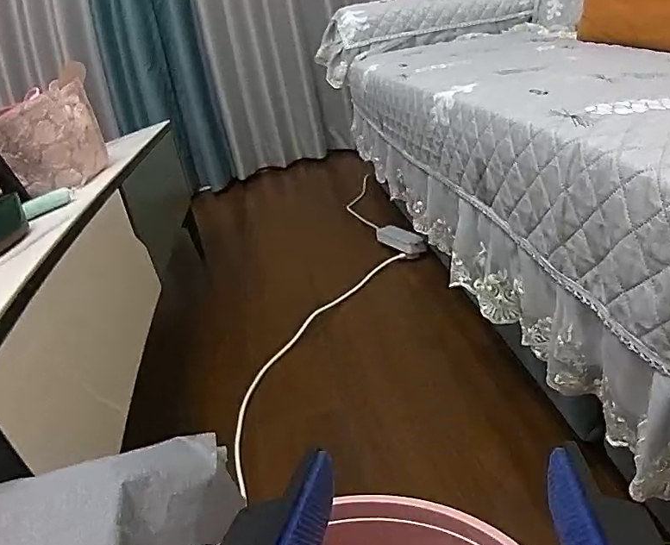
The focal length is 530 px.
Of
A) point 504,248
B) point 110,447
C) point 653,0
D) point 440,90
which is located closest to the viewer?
point 110,447

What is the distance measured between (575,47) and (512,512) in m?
0.97

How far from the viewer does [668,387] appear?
32.9 centimetres

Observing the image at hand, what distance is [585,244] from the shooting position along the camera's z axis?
42.3cm

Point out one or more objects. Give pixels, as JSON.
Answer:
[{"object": "white cable", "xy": [300, 333]}]

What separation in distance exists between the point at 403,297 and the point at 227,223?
0.90 meters

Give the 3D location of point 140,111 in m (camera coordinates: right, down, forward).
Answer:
(-0.795, -0.647, 1.966)

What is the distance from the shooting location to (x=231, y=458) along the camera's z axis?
0.77m

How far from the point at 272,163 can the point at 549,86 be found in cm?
166.8

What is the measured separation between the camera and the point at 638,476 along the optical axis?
0.37m

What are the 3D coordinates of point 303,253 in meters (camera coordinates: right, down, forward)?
(-0.084, -0.051, 1.383)

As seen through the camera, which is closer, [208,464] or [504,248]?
[208,464]

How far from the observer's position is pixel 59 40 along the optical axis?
1.79 meters

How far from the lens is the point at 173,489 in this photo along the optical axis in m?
0.36

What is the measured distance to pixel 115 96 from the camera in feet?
6.30

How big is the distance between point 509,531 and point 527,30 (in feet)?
4.92

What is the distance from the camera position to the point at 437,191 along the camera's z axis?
84.8cm

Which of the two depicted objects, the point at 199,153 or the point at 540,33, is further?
the point at 199,153
